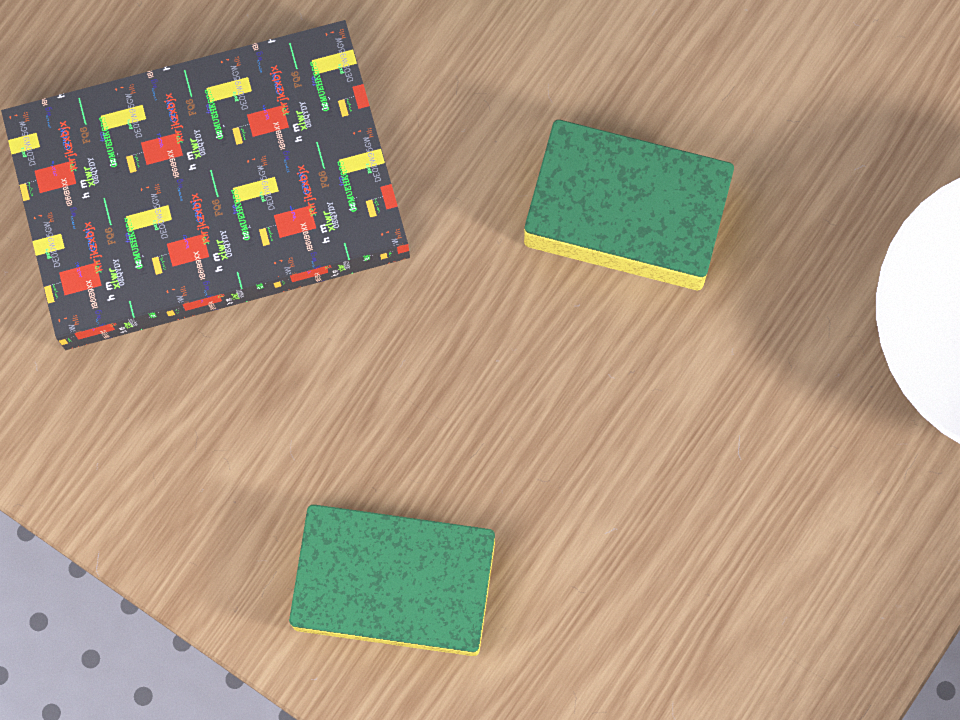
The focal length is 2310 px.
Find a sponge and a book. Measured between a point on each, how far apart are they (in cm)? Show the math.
Sponge: pixel (628, 204), depth ~ 136.4 cm
Book: pixel (204, 185), depth ~ 137.5 cm
Difference in the image plane ~ 25.1 cm
Depth difference = 137.5 - 136.4 = 1.1 cm
Total distance = sqrt(difference in the image plane**2 + depth difference**2) = sqrt(25.1**2 + 1.1**2) = 25.1 cm
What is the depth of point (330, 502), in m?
1.361
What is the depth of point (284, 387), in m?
1.377
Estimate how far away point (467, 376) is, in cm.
137.8
